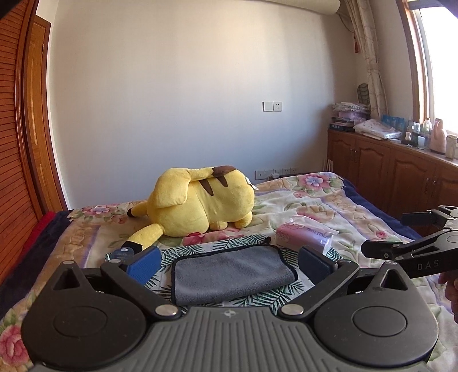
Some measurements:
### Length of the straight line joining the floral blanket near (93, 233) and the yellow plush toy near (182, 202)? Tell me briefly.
Roughly 395 mm in a straight line.

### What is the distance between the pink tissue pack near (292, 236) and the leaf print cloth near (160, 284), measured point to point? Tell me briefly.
381 mm or so.

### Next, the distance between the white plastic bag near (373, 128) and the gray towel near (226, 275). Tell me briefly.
That's roughly 1568 mm.

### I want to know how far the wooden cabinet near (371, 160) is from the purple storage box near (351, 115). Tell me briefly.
The distance is about 462 mm.

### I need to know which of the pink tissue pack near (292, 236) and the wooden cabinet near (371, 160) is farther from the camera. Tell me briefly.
The wooden cabinet is farther.

